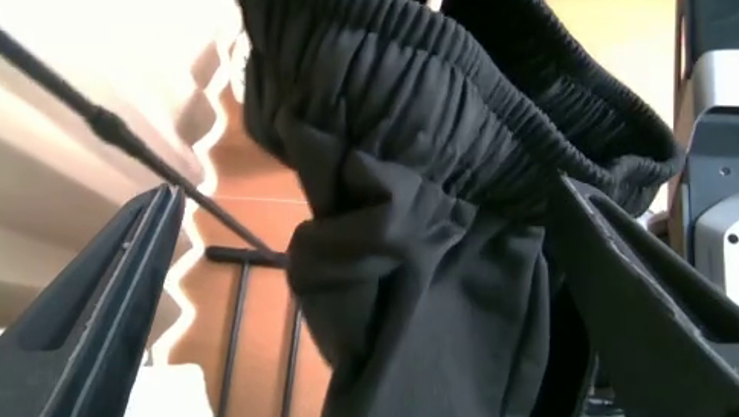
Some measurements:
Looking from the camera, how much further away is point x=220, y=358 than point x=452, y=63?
Around 110.3 centimeters deeper.
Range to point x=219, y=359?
Close to 126.0 centimeters.
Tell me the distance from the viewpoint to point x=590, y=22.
Roughly 146.3 centimeters.
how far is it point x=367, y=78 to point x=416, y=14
I'd say 2.3 centimeters.
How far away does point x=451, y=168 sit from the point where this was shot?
About 16.5 centimeters.
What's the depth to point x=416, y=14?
Approximately 15.1 centimeters.
